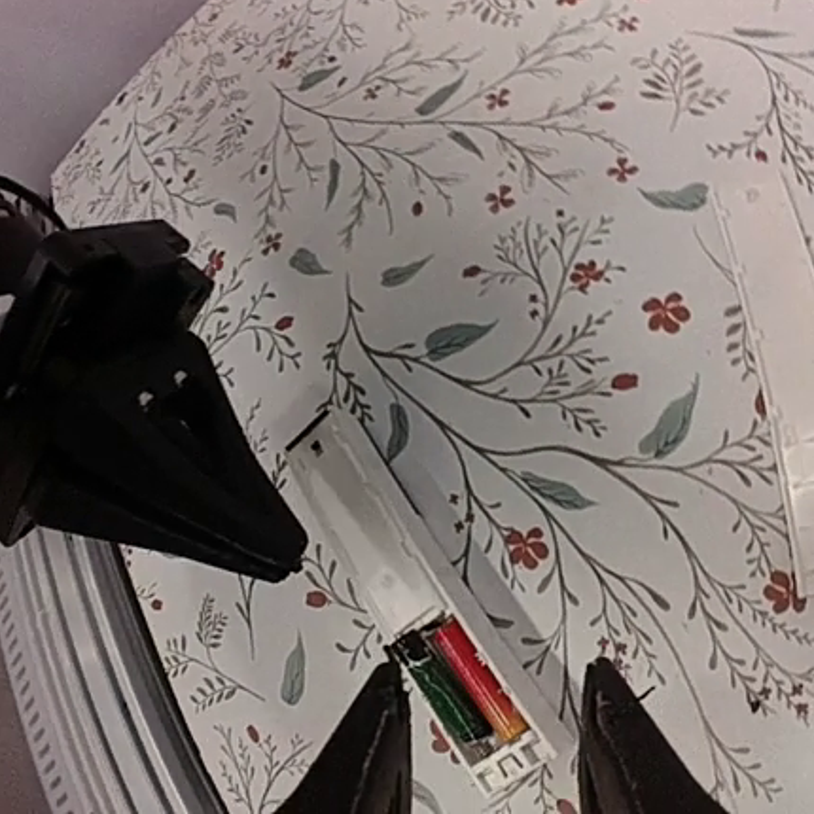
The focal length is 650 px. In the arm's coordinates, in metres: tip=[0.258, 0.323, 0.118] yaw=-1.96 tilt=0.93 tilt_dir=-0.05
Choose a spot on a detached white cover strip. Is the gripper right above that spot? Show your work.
Detached white cover strip: pixel (803, 377)
Spot straight below the gripper: (637, 648)
Offset right in the picture ≈ 0.063 m
Offset up in the picture ≈ 0.080 m
Picture right, in the arm's axes = (cos(yaw), sin(yaw)) = (cos(-1.96), sin(-1.96)) = (-0.379, -0.925)
Picture up, in the arm's axes = (-sin(yaw), cos(yaw)) = (0.925, -0.379)
Move = offset right · picture right + offset up · picture up = 0.063 · (-0.379, -0.925) + 0.080 · (0.925, -0.379) = (0.050, -0.089) m
Goal = tip + move = (0.258, 0.323) + (0.050, -0.089) = (0.308, 0.234) m
Length of the move = √(0.050² + (-0.089)²) = 0.102 m
Lined up (within 0.02 m)? 0.102 ≥ 0.02, so no
